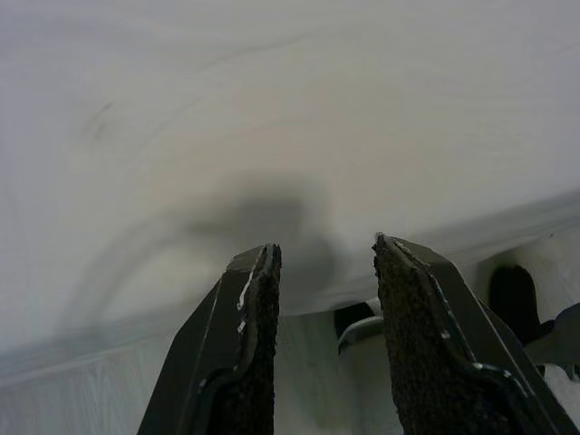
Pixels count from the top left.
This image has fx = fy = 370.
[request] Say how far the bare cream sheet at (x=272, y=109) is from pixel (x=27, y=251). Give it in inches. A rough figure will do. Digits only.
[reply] 6
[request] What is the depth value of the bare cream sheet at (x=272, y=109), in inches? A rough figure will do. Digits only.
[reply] 7
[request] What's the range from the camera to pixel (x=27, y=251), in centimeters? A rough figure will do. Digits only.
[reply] 19
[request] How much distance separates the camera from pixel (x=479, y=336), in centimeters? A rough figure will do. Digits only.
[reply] 6
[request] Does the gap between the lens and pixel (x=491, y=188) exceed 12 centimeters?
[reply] yes
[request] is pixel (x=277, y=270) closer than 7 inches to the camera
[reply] yes
